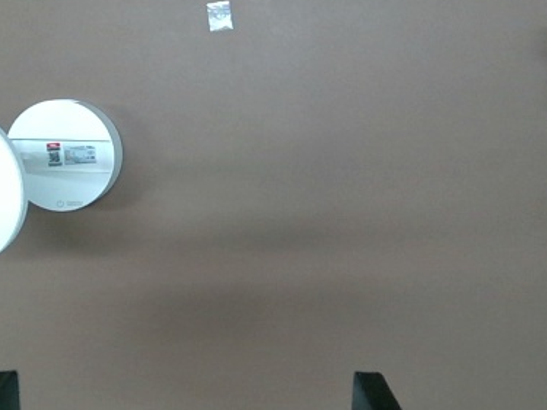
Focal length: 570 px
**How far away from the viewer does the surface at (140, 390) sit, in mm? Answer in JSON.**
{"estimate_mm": 652}

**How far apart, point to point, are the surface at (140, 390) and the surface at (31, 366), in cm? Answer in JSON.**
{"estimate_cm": 13.0}

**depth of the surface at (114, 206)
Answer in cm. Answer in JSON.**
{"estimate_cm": 61.3}

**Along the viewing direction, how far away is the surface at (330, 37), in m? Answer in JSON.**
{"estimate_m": 0.590}

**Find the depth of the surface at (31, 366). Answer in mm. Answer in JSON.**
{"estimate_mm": 643}

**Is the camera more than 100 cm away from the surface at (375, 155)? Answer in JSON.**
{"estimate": false}

